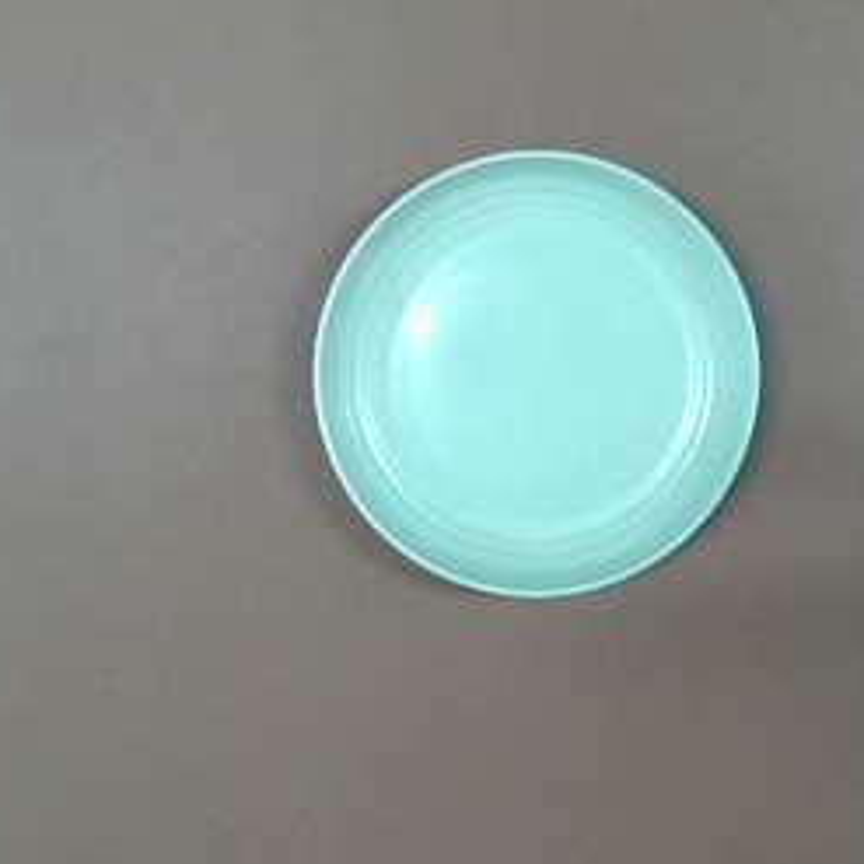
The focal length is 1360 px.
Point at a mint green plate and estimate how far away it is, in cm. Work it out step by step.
Location: (540, 348)
Edge pixels: (536, 152), (536, 596)
Size in the image = 596 − 152 = 444 px
Real size ≈ 20.1 cm
Depth = focal length × real size ÷ size in the image = 1360 × 20.1 ÷ 444 = 61.6 cm
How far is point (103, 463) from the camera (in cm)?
63.4
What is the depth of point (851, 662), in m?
0.643
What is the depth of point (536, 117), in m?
0.626
